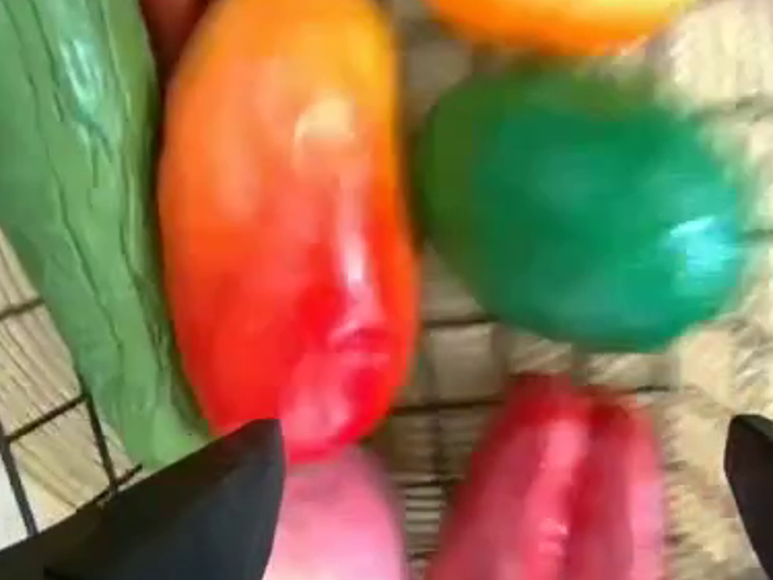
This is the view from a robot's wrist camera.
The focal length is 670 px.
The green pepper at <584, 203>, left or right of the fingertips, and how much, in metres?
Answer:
right by 0.018
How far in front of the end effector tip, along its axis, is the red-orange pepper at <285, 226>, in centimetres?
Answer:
5.5
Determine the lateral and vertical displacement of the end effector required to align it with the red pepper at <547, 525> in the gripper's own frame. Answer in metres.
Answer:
right by 0.016 / down by 0.062
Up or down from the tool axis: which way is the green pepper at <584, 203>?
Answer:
up
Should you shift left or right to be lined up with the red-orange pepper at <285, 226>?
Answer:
left
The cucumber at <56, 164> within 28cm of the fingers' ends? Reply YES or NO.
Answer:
YES
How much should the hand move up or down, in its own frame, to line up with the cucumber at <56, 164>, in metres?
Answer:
up by 0.038
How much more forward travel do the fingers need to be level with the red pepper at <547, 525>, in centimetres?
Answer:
6.1
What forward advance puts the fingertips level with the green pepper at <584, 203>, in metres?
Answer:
0.050
